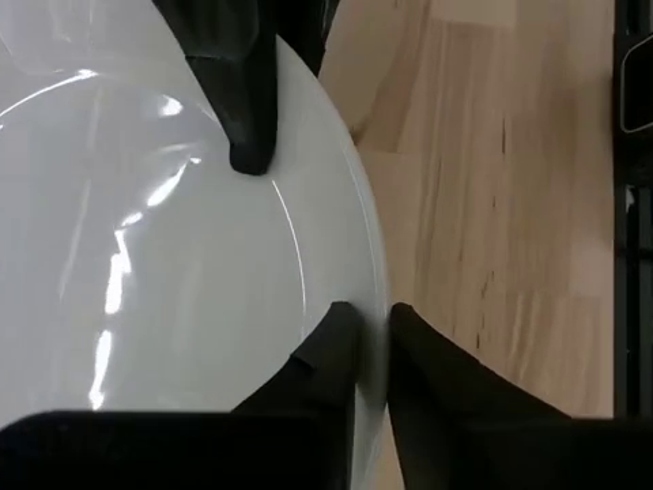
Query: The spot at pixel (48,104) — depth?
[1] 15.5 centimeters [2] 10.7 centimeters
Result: 1
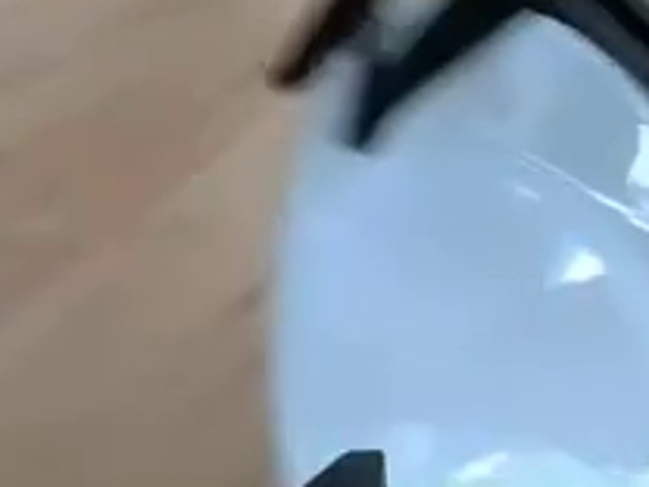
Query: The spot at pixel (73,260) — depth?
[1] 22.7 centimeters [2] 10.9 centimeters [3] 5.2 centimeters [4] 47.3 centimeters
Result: 1
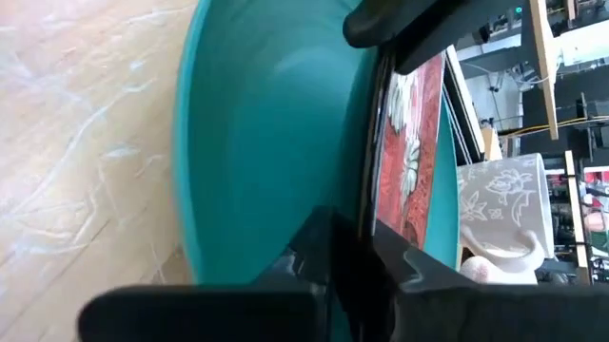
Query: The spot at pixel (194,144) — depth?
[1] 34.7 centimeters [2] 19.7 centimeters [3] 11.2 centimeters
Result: 3
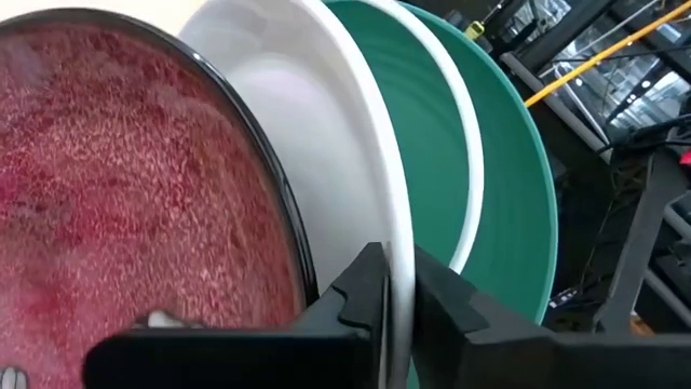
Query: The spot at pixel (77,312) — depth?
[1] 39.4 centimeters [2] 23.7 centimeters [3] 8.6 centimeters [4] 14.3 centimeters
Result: 4
